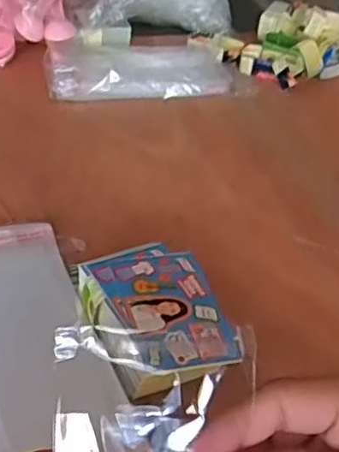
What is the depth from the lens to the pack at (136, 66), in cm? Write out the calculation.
Edges: (46, 78), (249, 78)
Actual size across the line of sight ≈ 22.6 cm
Apparent size = 249 − 46 = 203 px
Focal length ≈ 630 px
Depth = focal length × actual size ÷ apparent size = 630 × 22.6 ÷ 203 = 70.1 cm
